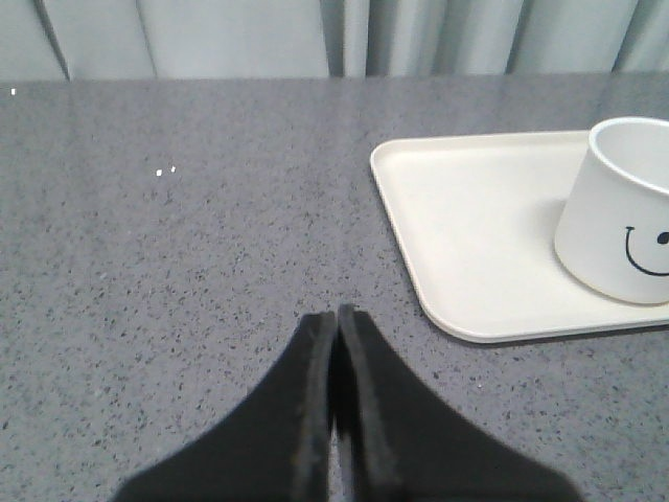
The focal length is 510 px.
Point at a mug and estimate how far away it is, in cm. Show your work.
Position in the image: (612, 234)
Endpoints: (611, 119), (611, 296)
Apparent size = 296 - 119 = 177 px
Actual size ≈ 11.2 cm
Depth = focal length × actual size / apparent size = 510 × 11.2 / 177 = 32.3 cm
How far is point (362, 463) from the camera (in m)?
0.07
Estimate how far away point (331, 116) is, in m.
0.51
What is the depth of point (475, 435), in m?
0.07
